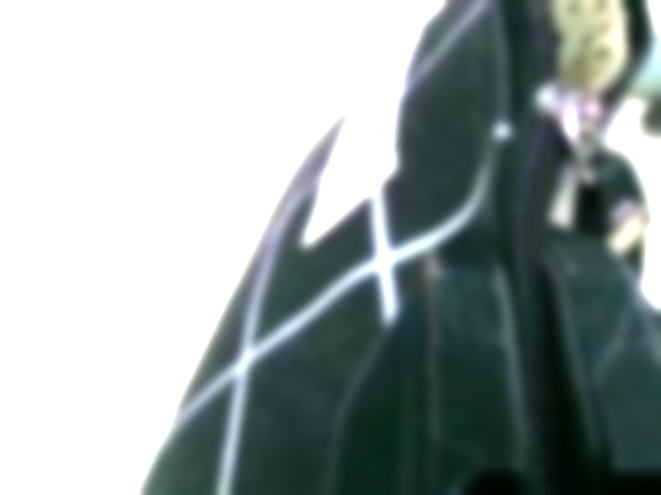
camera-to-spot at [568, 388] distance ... 6.7 cm.
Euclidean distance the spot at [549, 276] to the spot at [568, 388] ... 1.5 cm.
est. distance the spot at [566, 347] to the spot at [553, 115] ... 4.8 cm.
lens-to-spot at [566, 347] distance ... 7.0 cm.
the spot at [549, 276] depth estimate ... 7.9 cm.
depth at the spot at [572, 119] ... 10.8 cm.
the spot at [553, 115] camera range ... 10.8 cm.
